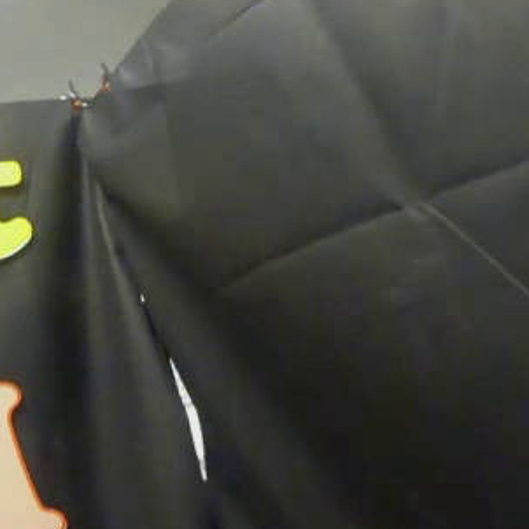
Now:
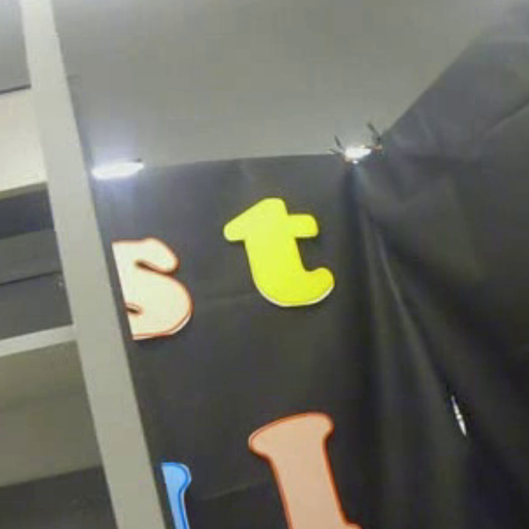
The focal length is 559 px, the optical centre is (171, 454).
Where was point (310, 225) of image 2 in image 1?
[13, 172]
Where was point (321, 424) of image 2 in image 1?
[6, 395]
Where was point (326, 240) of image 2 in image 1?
[31, 188]
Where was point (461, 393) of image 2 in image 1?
[175, 348]
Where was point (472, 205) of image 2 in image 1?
[179, 129]
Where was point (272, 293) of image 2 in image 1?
out of view
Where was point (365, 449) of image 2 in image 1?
[70, 421]
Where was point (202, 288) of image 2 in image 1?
out of view
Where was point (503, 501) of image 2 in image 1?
[232, 475]
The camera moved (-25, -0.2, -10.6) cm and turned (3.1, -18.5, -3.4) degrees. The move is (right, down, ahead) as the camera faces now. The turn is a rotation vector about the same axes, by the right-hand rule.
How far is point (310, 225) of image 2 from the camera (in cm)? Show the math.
Same point in image 1: (13, 172)
Lens distortion: too large to triangulate
Depth by eye ≈ 109.9 cm
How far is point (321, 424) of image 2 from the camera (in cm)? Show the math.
Same point in image 1: (6, 395)
Lens distortion: too large to triangulate
Depth by eye ≈ 104.4 cm
